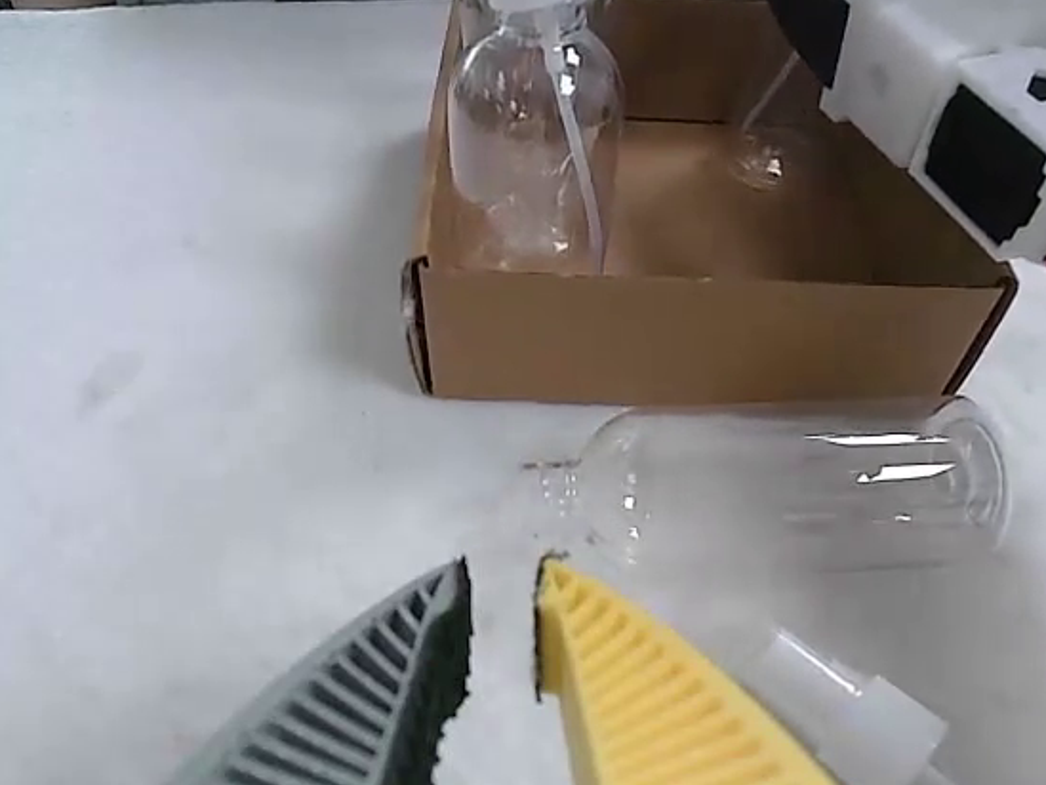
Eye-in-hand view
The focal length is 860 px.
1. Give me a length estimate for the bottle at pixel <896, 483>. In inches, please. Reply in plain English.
Roughly 4.7 inches.
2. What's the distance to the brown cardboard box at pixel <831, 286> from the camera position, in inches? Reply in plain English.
Its depth is about 8.1 inches.
